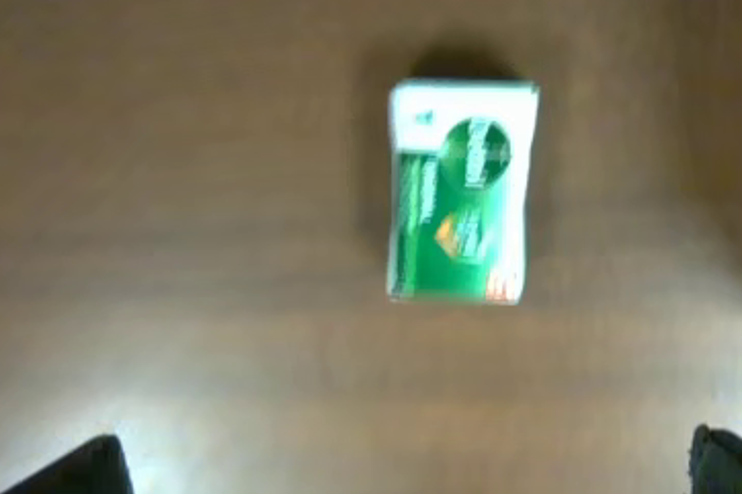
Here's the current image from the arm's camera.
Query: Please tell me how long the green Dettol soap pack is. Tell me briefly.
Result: About 0.089 m.
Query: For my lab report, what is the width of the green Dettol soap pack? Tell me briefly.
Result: Somewhere near 0.052 m.
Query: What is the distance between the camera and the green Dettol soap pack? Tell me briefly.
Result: I'd say 0.258 m.
